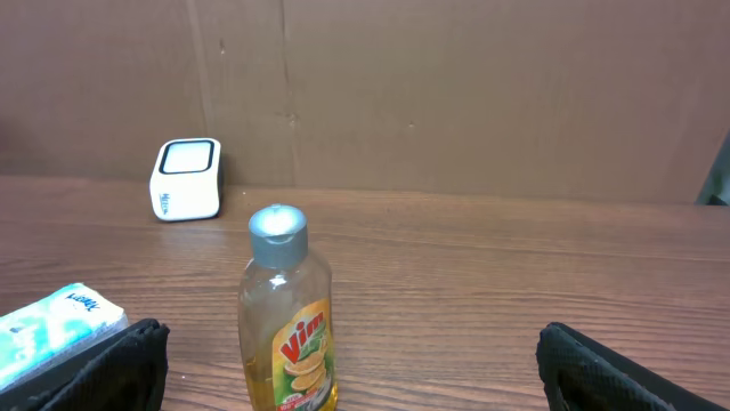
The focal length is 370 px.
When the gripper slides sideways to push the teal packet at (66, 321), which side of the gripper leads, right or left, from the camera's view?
Left
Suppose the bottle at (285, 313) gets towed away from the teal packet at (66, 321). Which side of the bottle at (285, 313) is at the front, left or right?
Right
